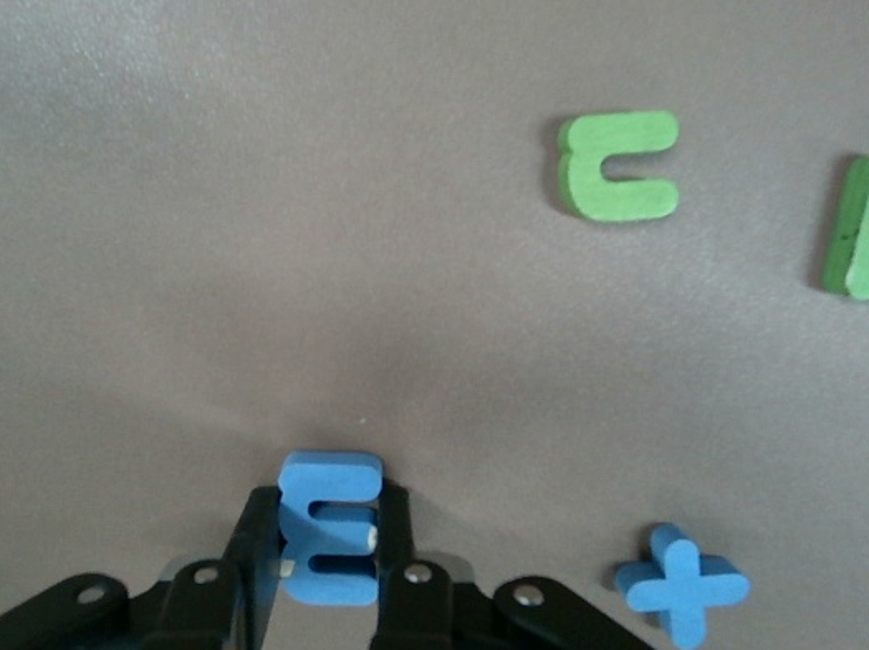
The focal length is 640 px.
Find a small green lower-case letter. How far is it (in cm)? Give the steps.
Pixel: (856, 272)
Opposite edges: (857, 161), (857, 298)
Size in pixels = 298 − 161 = 137 px
Actual size ≈ 3.1 cm
Depth = focal length × actual size / size in pixels = 640 × 3.1 / 137 = 14.5 cm
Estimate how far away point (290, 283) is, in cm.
14.8
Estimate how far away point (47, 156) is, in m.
0.142
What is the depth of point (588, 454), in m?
0.157
